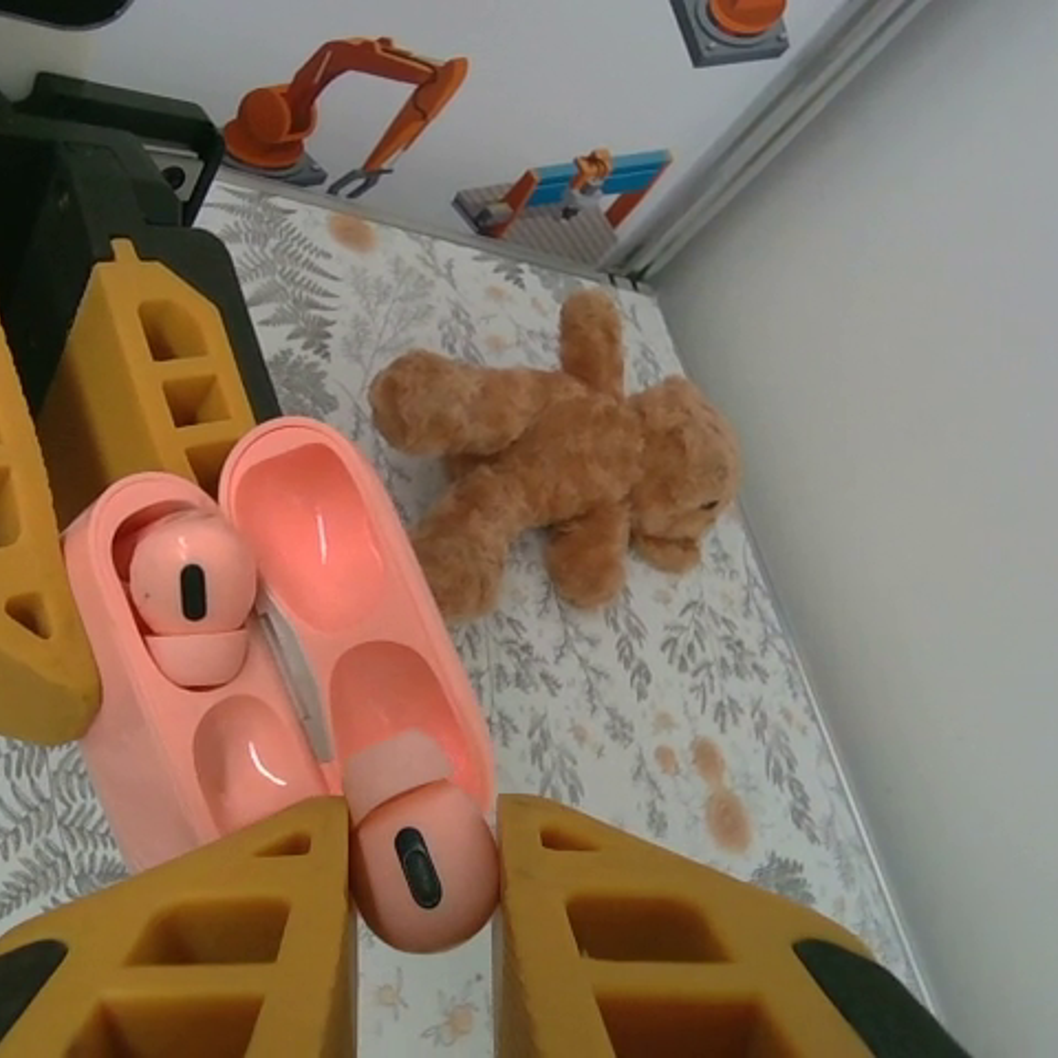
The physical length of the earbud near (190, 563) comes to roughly two centimetres.
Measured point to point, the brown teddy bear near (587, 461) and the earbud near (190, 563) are forty-nine centimetres apart.
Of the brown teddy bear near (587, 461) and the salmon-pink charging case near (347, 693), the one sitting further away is the brown teddy bear.
